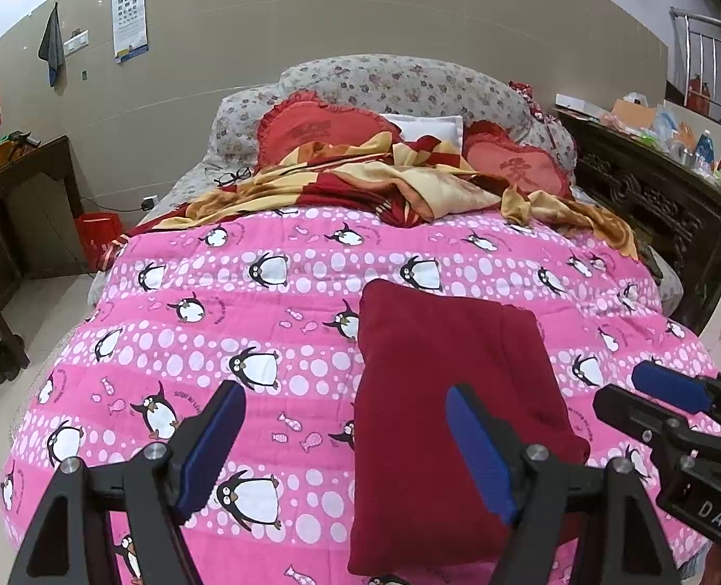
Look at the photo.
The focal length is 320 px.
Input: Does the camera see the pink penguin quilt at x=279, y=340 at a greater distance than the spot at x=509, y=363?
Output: yes
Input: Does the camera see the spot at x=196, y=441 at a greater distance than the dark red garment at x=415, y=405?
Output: no
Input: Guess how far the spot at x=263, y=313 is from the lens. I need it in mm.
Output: about 359mm
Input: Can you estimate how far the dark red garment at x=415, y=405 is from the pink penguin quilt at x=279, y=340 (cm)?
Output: about 17.7cm
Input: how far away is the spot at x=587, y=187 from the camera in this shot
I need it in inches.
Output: about 44.2in
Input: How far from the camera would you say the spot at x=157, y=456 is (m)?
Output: about 0.063m
